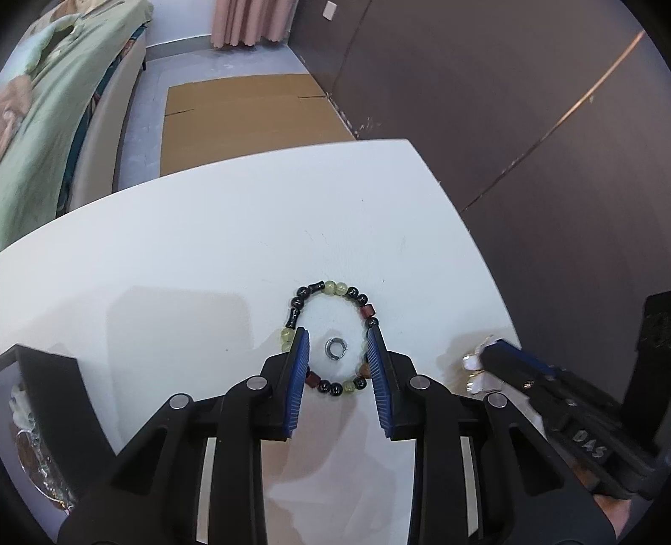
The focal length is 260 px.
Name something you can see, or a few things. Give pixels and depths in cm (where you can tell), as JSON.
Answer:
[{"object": "black jewelry box", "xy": [36, 404]}, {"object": "dark wall", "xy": [506, 104], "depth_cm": 37.6}, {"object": "small silver ring", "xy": [336, 348]}, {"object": "white table", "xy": [209, 252], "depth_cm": 14.7}]

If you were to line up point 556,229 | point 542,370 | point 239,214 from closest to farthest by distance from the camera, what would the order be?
point 542,370 < point 239,214 < point 556,229

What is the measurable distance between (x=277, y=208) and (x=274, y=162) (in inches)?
1.74

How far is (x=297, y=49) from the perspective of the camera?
1.038 metres

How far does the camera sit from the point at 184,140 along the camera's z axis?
2.247ft

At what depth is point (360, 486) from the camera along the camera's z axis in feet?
0.393

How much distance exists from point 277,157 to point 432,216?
138 mm

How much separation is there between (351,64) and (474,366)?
3.412 ft

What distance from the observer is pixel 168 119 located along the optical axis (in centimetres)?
69.5

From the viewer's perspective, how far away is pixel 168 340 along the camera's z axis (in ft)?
0.400

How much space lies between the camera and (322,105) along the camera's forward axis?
3.027ft

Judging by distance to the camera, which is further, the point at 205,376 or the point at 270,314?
the point at 270,314

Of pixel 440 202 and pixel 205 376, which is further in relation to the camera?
pixel 440 202

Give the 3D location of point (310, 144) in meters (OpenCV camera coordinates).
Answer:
(-0.087, -0.437, 0.814)

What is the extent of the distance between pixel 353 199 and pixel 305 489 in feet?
0.660

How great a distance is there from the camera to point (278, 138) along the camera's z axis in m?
0.787

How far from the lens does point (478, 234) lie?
56.8 cm

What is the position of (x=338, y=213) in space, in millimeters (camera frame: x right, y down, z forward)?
(2, -42, 184)
